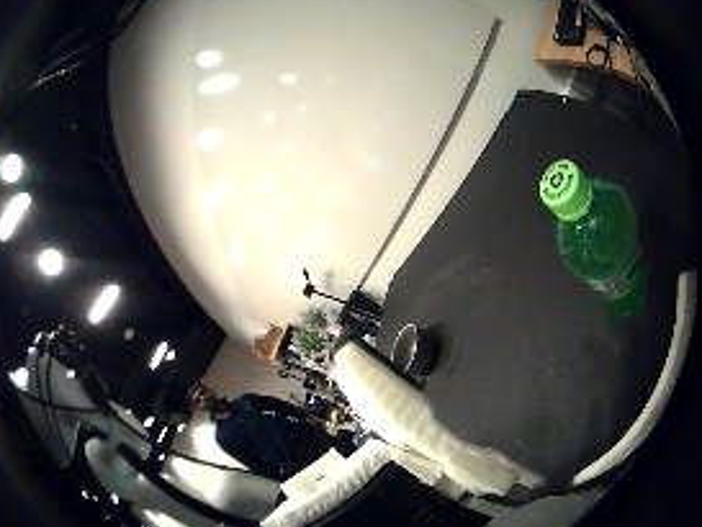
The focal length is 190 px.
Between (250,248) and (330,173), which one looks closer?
(330,173)

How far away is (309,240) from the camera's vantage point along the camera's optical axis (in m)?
1.28

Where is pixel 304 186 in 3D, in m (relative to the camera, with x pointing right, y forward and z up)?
(-0.247, 0.993, 0.413)

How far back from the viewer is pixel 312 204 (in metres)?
1.06

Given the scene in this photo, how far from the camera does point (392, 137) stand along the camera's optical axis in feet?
2.29

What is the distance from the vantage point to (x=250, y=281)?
6.547 feet

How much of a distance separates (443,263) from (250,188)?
3.786ft

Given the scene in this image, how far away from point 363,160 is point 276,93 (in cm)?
51.4

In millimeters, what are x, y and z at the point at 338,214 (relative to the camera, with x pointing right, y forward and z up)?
(-70, 1067, 269)

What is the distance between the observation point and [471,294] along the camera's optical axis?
441mm

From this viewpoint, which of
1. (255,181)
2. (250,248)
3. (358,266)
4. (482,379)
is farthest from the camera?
(250,248)

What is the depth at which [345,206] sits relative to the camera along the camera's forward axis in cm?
101.5

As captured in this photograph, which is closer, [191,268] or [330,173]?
[330,173]

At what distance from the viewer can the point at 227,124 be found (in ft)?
2.65

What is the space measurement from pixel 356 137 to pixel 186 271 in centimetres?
341.2

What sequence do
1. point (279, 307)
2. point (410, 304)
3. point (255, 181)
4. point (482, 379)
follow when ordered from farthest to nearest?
point (279, 307), point (255, 181), point (410, 304), point (482, 379)

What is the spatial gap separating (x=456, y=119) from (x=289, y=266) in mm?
1456

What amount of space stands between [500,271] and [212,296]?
12.565ft

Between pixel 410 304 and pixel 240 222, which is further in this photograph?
pixel 240 222

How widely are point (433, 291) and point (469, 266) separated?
0.594 feet

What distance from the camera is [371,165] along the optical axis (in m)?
0.82

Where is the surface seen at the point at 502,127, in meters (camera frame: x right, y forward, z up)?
(0.529, 0.473, 0.455)

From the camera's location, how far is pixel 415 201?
0.88 meters
